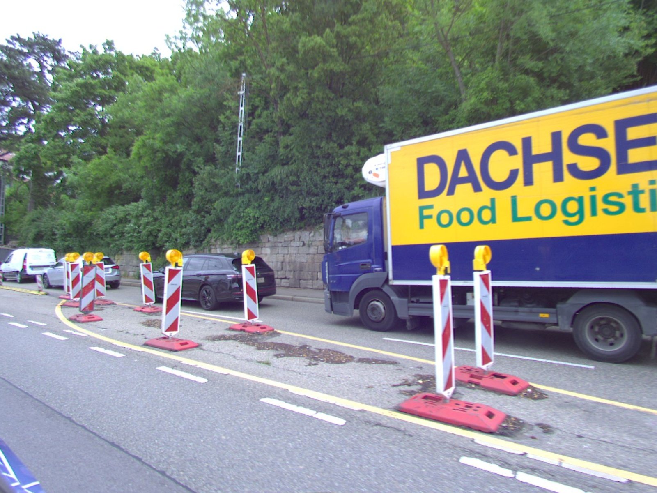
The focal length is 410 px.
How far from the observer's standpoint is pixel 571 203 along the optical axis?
5.61 m

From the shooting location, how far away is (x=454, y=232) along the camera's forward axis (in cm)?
663

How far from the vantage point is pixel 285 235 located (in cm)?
1497

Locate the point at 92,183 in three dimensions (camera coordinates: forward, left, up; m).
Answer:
(23.01, 13.42, 3.47)

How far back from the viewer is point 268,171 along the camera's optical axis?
15886mm

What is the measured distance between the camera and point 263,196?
1590cm

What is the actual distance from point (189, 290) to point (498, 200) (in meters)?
5.10

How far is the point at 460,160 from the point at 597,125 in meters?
1.84

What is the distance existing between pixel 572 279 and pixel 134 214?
2037 cm

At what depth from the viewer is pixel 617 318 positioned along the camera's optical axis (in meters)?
5.62

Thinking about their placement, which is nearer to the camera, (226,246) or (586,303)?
(586,303)

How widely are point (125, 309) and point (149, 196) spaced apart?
42.0 feet

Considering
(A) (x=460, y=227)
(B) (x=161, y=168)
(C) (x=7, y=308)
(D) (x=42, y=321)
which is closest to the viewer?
(A) (x=460, y=227)

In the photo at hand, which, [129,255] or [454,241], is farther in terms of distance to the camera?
[129,255]

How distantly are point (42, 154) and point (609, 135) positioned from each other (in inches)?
1260

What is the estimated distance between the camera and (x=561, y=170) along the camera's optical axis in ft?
18.7

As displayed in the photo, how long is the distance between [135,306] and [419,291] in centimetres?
844

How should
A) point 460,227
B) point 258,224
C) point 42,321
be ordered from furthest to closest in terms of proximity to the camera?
1. point 258,224
2. point 42,321
3. point 460,227

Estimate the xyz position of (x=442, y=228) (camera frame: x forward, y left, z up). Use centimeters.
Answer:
(676, -186, 29)

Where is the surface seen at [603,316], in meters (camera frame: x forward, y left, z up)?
(5.61, -3.71, -0.92)

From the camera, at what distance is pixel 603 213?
5.46 metres

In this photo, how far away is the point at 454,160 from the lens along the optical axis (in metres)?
6.62

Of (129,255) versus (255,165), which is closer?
(255,165)
